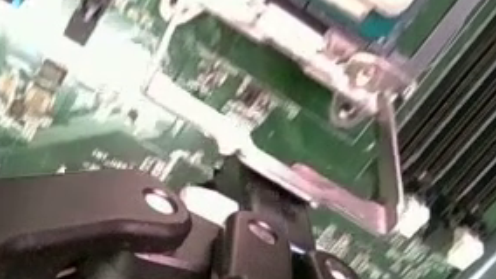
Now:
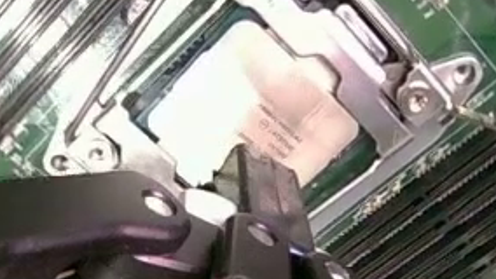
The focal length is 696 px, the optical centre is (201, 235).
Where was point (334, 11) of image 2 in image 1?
out of view
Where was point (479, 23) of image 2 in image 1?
out of view
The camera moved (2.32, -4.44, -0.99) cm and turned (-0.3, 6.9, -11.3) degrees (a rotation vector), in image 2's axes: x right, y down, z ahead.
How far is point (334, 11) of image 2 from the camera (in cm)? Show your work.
Same point in image 1: out of view, so can't triangulate
Depth ≈ 16.2 cm
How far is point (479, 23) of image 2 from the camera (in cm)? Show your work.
Same point in image 1: out of view, so can't triangulate
Depth ≈ 16.9 cm
